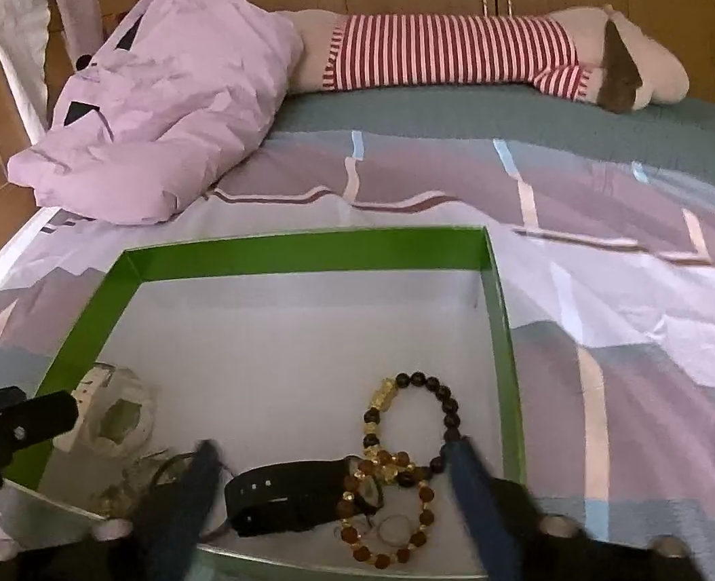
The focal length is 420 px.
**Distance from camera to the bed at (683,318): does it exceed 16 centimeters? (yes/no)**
Yes.

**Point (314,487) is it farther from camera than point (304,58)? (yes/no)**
No.

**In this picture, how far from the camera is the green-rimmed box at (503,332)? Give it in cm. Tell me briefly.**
Along the camera's viewing axis, the green-rimmed box at (503,332) is 19.6 centimeters out.

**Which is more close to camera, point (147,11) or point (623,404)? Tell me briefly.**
In the depth comparison of point (147,11) and point (623,404), the closer one is point (623,404).

